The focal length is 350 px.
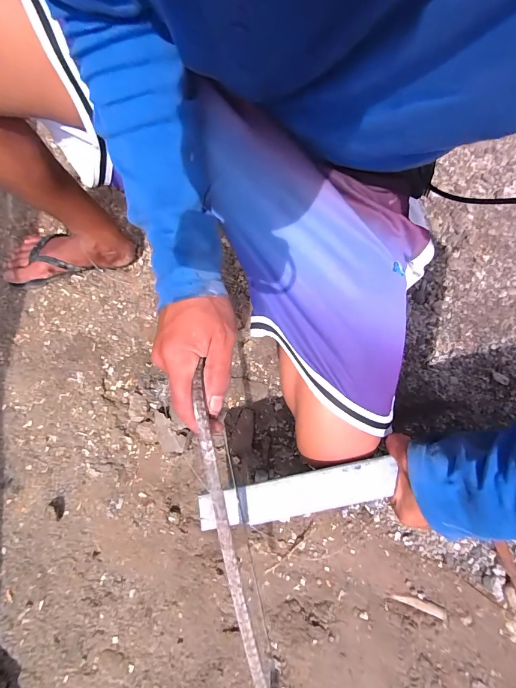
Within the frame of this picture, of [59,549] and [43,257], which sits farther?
[43,257]

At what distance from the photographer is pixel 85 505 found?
0.563m

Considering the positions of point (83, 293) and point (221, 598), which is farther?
point (83, 293)

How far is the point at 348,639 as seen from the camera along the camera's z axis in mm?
496

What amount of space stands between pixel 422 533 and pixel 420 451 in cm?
25.5

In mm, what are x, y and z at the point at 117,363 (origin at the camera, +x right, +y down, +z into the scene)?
(-271, 38, 666)

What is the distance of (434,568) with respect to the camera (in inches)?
20.36

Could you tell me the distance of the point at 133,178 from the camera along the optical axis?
12.91 inches

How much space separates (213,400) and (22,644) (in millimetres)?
513

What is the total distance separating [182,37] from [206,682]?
2.440 feet

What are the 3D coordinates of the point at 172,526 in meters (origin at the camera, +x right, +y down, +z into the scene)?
(-0.137, 0.292, 0.553)

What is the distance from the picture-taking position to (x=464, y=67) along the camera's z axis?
20.3 cm

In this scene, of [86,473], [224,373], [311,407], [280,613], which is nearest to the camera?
[224,373]

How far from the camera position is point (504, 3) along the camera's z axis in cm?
16.5

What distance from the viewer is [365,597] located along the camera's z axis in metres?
0.513

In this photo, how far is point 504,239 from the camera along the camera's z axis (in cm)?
72.6

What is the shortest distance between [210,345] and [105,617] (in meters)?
0.487

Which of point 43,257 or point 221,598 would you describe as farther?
point 43,257

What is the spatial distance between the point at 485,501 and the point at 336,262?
10.57 inches

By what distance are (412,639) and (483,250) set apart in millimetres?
699

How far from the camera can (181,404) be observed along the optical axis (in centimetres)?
28.6

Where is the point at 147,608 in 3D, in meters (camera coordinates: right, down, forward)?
(-0.164, 0.392, 0.514)

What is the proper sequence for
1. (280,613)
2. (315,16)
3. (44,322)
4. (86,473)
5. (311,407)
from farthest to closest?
1. (44,322)
2. (86,473)
3. (280,613)
4. (311,407)
5. (315,16)
